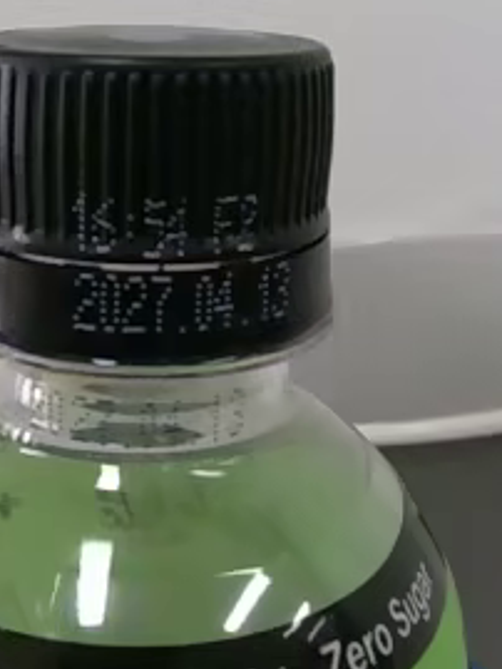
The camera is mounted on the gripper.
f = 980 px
Point (175, 90) and point (470, 294) differ in depth, and the closer of them is point (175, 90).
Comparing how far point (147, 640) and point (369, 200) are from the camera, the nearer is point (147, 640).
Between point (309, 627) and point (406, 155), the one that lies farther from the camera is point (406, 155).
Between point (470, 294) and point (175, 90), the distance is 331 mm.
The distance between the lens and point (205, 200) is 81 mm.
distance from point (406, 155) to point (205, 200) is roughly 327 mm
The distance of point (309, 627) from point (369, 200) is about 329 mm.
